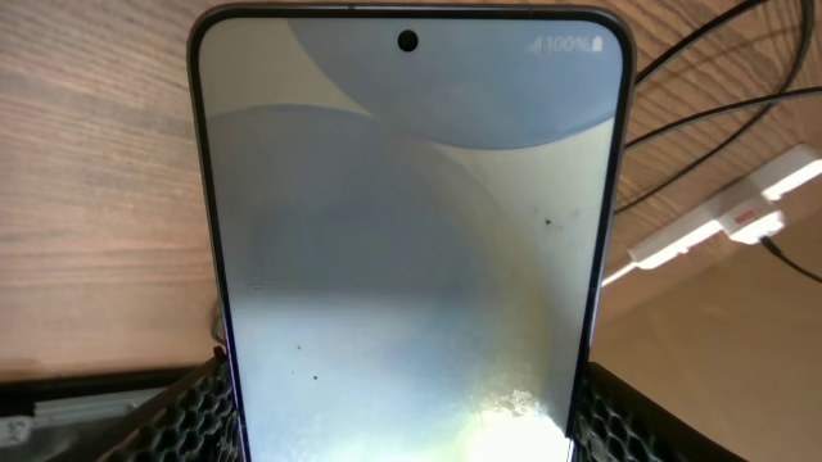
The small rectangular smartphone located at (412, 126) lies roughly 5.7 centimetres from the fingertips.
